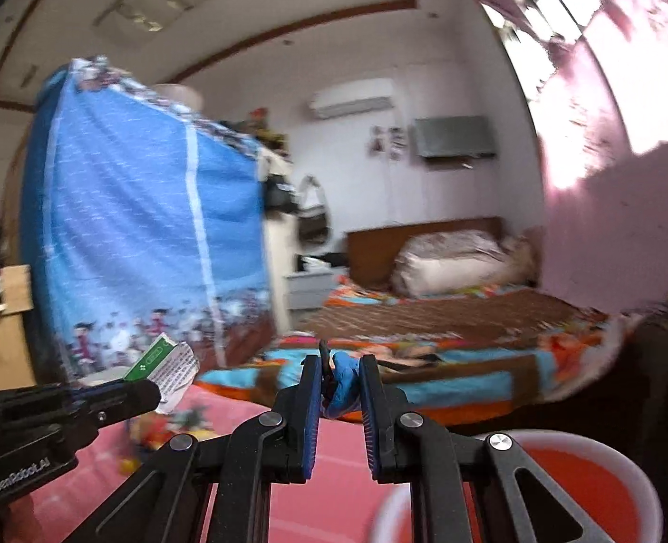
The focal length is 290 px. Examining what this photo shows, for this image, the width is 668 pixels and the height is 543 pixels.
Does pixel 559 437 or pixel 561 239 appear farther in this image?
pixel 561 239

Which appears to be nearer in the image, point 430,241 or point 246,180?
point 246,180

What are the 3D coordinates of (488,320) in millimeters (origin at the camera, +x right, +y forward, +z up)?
(626, 1061, -191)

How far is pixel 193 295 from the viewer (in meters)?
1.193

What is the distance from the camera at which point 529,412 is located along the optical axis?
0.448 meters

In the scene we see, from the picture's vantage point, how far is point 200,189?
133.7 centimetres

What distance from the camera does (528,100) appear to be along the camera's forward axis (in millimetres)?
1327

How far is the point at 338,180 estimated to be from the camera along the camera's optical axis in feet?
8.705

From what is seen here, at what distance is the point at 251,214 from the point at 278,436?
1.881 metres

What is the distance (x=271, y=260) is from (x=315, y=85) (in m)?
1.964

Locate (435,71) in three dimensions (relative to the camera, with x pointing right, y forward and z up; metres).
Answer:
(1.002, 2.300, 2.023)

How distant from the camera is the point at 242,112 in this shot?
2.871 meters

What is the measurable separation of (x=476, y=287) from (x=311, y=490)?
1.822m

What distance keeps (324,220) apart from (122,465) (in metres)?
2.512

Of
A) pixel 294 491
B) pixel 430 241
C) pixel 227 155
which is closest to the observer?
pixel 294 491

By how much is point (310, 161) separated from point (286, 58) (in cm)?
141.5

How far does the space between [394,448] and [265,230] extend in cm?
209.5

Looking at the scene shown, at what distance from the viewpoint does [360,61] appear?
248.4 cm

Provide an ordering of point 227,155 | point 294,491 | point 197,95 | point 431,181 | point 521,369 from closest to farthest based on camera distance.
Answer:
point 294,491
point 521,369
point 197,95
point 227,155
point 431,181

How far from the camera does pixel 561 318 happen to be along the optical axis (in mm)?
831

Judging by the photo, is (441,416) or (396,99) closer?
(441,416)

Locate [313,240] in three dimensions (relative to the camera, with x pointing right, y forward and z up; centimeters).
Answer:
(-19.4, 270.6, 28.5)

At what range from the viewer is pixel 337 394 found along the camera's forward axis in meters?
0.108
